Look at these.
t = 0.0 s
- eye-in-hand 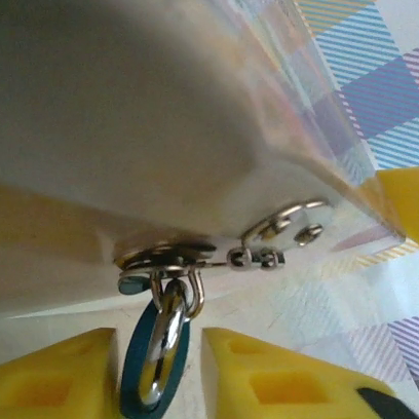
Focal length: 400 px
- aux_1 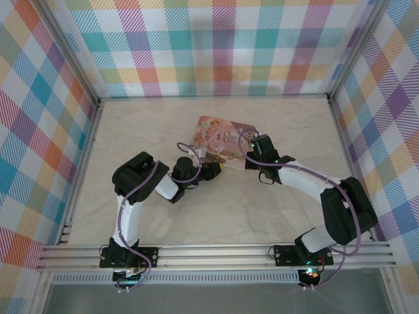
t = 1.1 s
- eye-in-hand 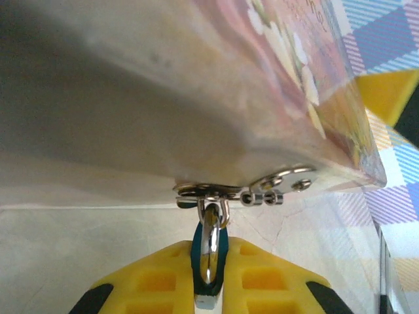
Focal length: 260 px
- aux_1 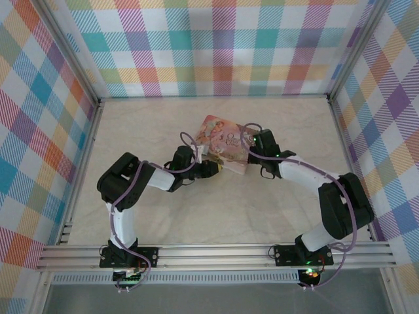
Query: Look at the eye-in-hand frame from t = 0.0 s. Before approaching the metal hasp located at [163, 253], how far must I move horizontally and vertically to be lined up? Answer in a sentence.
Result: Move 0.0 cm right and 2.6 cm up to align with the metal hasp located at [163, 253].
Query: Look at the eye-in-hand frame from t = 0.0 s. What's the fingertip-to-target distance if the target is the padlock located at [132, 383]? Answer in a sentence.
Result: Distance is 1.7 cm.
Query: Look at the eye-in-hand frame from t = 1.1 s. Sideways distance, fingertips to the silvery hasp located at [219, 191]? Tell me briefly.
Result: 0.4 cm right or so.
